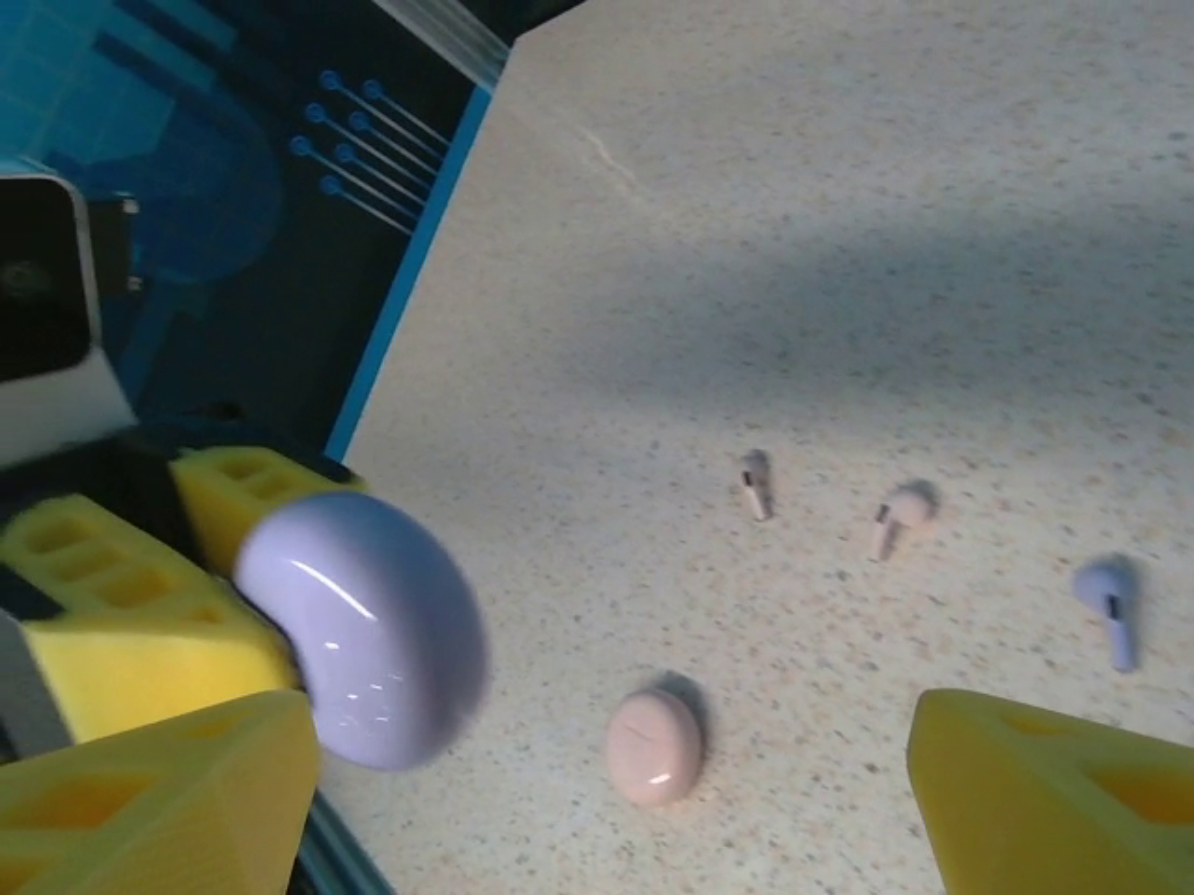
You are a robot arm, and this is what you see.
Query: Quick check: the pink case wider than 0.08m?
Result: no
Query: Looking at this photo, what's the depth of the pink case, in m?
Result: 0.315m
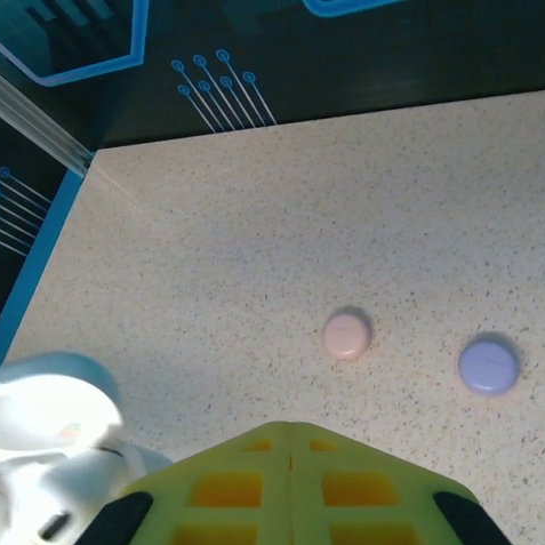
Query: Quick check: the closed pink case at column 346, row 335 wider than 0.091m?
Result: no
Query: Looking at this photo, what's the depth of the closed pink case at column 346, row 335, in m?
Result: 0.454m
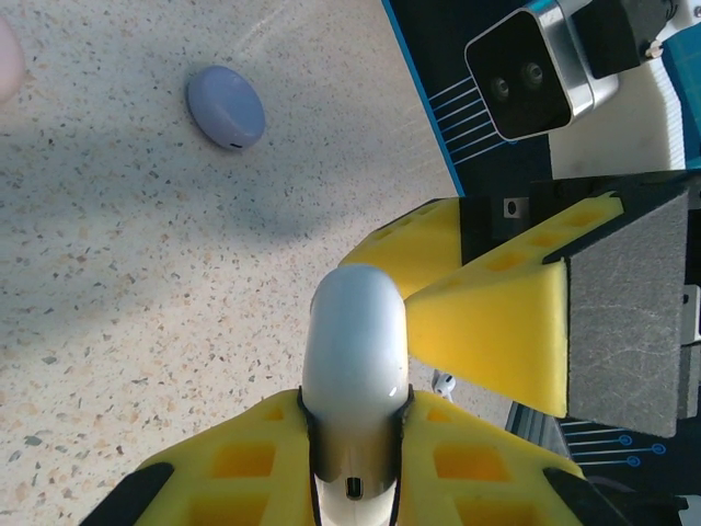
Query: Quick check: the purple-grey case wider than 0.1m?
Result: no
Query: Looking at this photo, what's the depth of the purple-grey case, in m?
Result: 0.238m
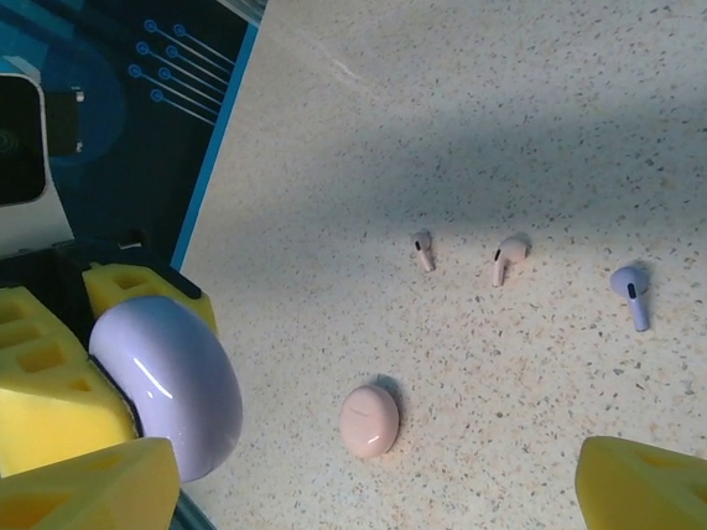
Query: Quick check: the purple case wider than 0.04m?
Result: no
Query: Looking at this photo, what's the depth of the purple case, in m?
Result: 0.108m
